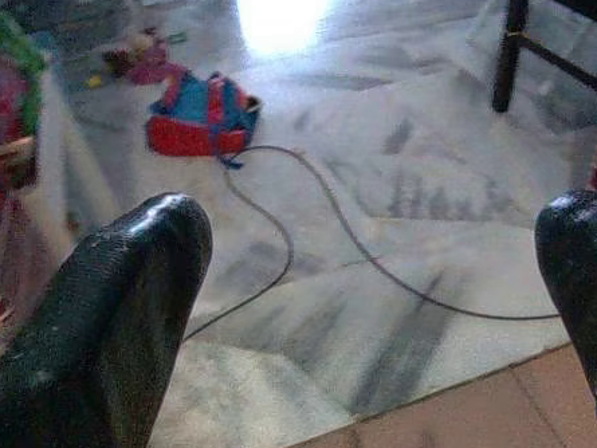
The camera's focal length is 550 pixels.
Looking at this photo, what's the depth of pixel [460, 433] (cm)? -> 83
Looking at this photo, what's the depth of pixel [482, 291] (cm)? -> 100
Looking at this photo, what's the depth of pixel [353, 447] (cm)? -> 84
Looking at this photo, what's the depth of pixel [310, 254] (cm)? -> 112
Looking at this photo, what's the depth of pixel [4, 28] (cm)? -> 98
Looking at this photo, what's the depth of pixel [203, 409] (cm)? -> 91
